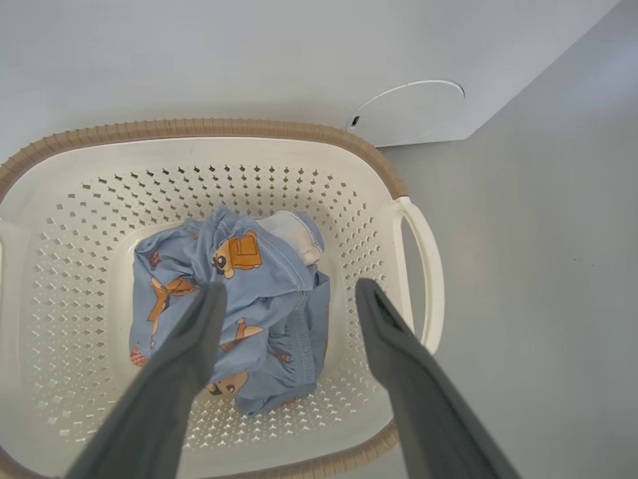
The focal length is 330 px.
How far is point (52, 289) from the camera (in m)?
0.250
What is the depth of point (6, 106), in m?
0.197
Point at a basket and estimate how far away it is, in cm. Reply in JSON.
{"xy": [181, 126], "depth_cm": 24.2}
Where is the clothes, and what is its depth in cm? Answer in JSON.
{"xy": [268, 266], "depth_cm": 24.8}
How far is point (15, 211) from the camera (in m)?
0.217
